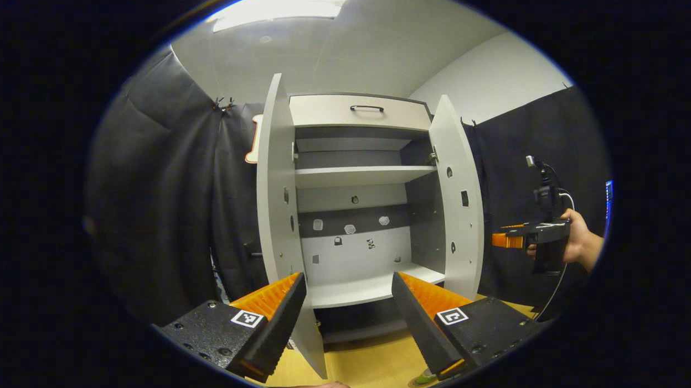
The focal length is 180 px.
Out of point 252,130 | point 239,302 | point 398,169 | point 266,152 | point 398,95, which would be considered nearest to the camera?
point 239,302

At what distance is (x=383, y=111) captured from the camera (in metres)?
0.53

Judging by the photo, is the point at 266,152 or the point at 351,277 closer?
the point at 266,152

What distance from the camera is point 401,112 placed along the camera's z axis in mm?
548

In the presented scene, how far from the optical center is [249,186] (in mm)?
724

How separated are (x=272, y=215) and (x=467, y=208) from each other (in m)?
0.48

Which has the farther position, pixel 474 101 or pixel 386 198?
pixel 474 101

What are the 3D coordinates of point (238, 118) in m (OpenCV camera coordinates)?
(-0.576, -0.464, 0.744)

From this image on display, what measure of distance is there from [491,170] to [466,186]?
0.87 m

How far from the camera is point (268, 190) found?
19.8 cm

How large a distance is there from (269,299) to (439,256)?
2.038 ft

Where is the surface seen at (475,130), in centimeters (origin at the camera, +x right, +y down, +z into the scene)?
(102.1, -57.7, 103.6)

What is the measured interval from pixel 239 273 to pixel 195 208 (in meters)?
0.38

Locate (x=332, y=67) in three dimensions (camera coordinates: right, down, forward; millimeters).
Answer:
(-151, -1621, 1496)

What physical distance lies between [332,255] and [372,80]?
223.6cm

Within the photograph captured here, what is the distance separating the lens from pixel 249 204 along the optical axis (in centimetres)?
71.7

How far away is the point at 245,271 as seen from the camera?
641 millimetres

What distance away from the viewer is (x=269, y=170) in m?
0.21

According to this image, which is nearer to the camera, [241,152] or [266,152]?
[266,152]

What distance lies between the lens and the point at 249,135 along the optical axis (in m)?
0.74

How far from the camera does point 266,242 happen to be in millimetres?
184

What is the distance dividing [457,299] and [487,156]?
4.431 ft

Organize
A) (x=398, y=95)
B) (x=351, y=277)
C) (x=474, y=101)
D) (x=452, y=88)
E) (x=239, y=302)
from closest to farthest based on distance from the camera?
(x=239, y=302) < (x=351, y=277) < (x=474, y=101) < (x=452, y=88) < (x=398, y=95)
